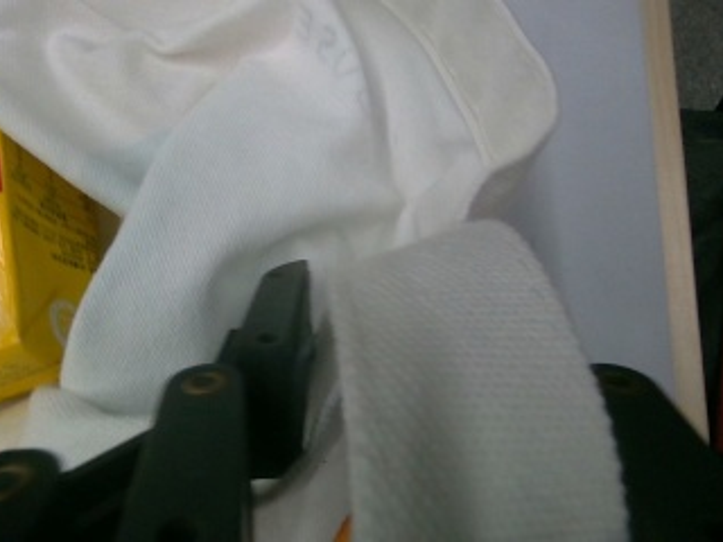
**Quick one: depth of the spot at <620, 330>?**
14.3 centimetres or so.

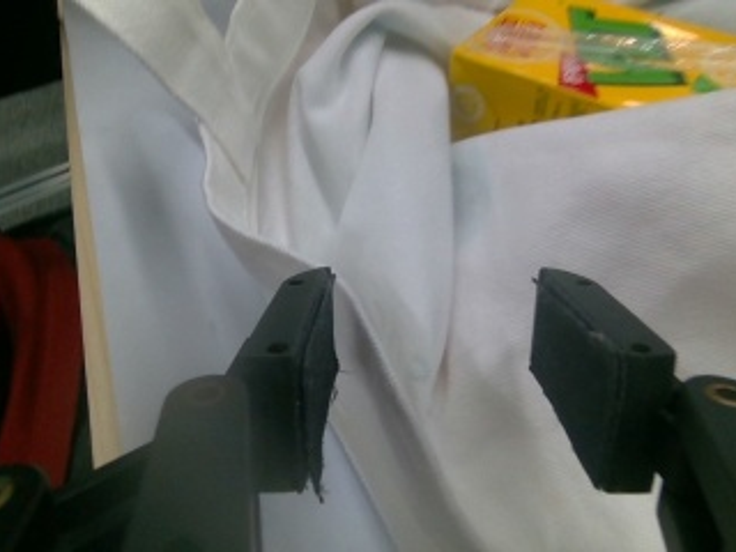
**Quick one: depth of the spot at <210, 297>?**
18.9 centimetres or so.

